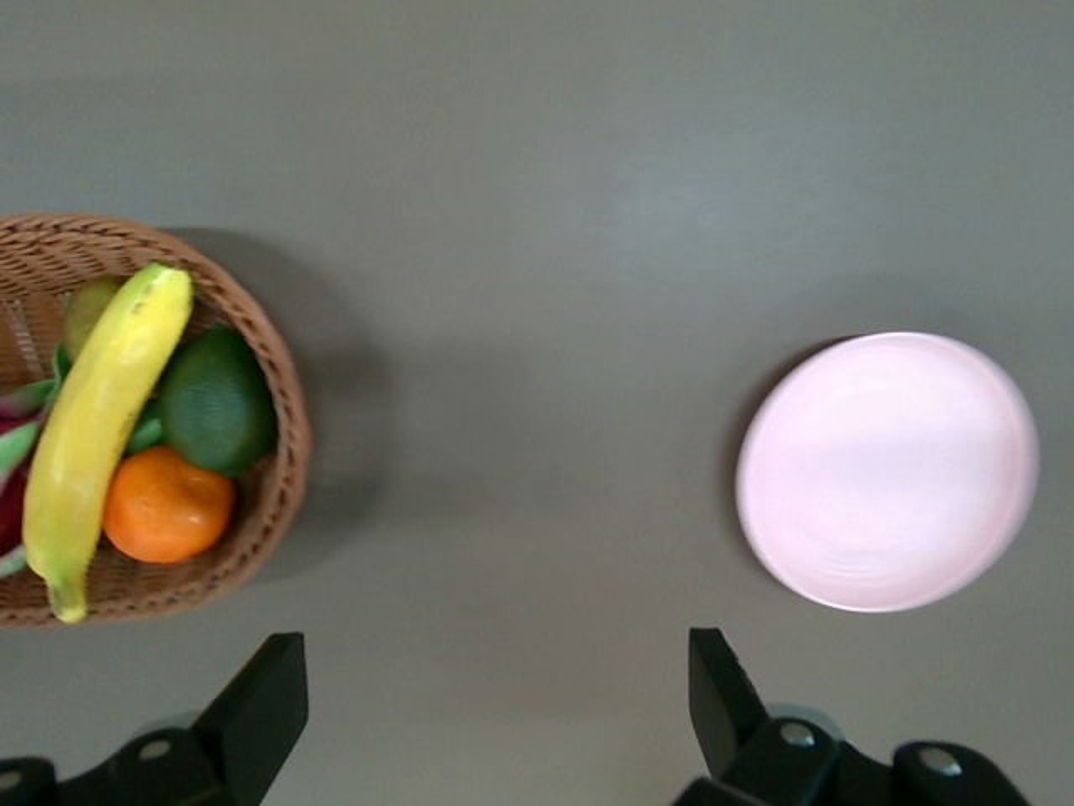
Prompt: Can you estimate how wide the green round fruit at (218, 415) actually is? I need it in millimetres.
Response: 63 millimetres

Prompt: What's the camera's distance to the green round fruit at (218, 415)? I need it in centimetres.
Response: 37.7 centimetres

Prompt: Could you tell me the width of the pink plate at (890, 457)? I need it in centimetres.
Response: 20.3 centimetres

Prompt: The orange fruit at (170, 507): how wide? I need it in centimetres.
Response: 6.9 centimetres

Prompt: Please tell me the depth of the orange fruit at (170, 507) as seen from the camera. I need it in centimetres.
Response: 38.8 centimetres

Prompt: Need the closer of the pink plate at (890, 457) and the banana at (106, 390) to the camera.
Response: The banana

